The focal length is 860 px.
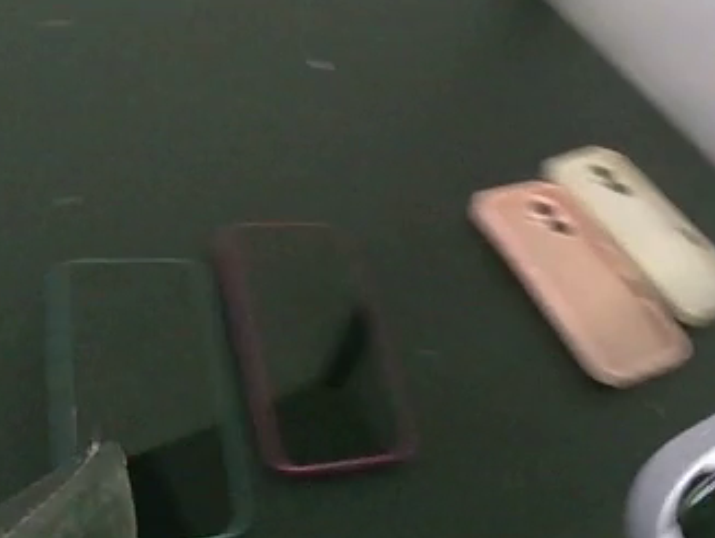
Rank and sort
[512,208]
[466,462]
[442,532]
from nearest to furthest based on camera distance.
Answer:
[442,532], [466,462], [512,208]

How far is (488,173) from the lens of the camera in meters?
0.59

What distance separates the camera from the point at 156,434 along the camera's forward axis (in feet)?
1.26

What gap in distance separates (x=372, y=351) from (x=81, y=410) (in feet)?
0.48

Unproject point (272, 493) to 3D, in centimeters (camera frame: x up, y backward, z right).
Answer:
(-9.8, -39.0, -3.7)

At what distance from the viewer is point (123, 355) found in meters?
0.40

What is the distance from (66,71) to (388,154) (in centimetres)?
20.6

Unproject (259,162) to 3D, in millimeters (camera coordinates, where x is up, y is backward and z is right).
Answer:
(65, -526, -59)

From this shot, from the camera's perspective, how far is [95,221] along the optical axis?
45.7 centimetres

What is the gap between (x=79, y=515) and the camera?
3.40 inches

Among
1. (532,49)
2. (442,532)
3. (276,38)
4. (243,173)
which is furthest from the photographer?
(532,49)

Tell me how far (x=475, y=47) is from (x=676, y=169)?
0.19 m

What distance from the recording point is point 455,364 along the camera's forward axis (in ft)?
1.55

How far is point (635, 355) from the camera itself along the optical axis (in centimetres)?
51.6

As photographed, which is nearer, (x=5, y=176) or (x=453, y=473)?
(x=453, y=473)

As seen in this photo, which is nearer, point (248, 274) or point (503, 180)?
point (248, 274)

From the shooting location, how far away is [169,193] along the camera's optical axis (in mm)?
487

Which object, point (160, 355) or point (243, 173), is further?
point (243, 173)

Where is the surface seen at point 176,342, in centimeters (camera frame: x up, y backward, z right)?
(-3.4, -41.6, -8.5)

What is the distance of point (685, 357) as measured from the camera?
1.747 feet

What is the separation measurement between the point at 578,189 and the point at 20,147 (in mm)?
368

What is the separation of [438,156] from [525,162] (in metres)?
0.07

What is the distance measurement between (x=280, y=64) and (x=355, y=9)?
0.374 feet
